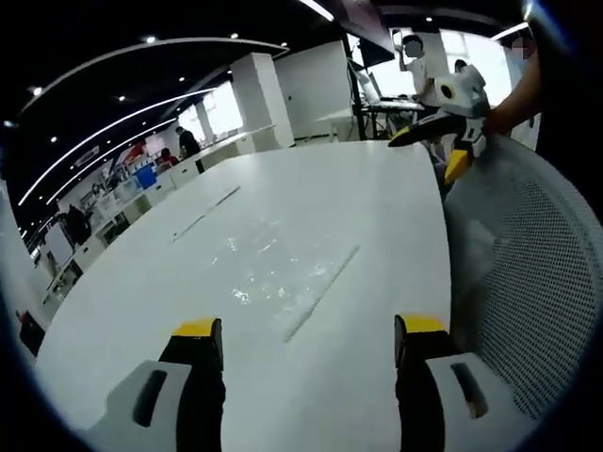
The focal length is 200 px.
<question>What's the spatial distance between the white table @ <188, 312> and the spot at pixel <321, 65> in millimeters? A rough figure will do. Number only.</question>
<answer>5002</answer>
<question>In this image, which is closer: the spot at pixel <440, 118> or the spot at pixel <308, 383>?</question>
<answer>spot at pixel <308, 383></answer>
<question>Would you say the spot at pixel <235, 98> or the white table @ <188, 312> is farther from the camera?</question>
<answer>spot at pixel <235, 98></answer>
<question>Let me check the distance from the spot at pixel <440, 118> to the spot at pixel <328, 99>. (Unit: millimeters) A rough figure will do. Number only.</question>
<answer>4535</answer>
<question>am i right that the spot at pixel <328, 169> is further from camera than the spot at pixel <321, 65>
(yes/no)</question>
<answer>no</answer>
<question>Please tell me the depth of the spot at pixel <328, 99> as seen from the camera. (Unit: millimeters) A rough figure will do. Number only.</question>
<answer>3881</answer>
<question>Estimate the camera's range to the spot at pixel <301, 178>. (Unit: millimeters) A rough figure will do. Number only.</question>
<answer>560</answer>
